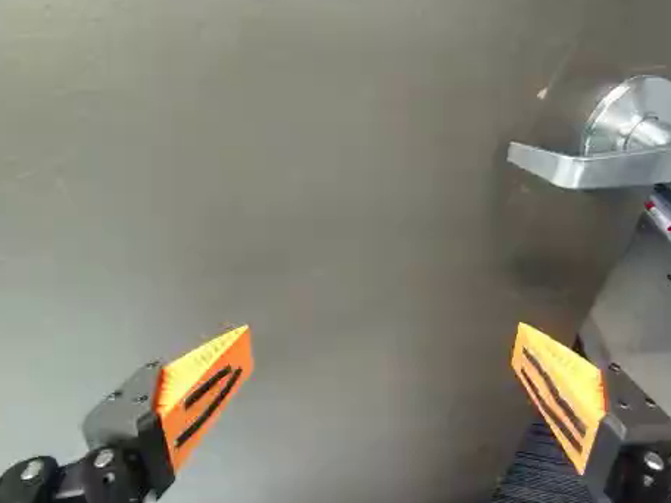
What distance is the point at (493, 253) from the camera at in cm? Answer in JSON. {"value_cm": 30.8}
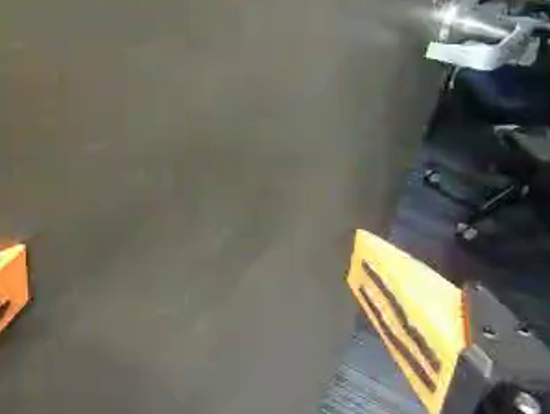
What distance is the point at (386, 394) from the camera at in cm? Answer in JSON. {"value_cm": 129.3}
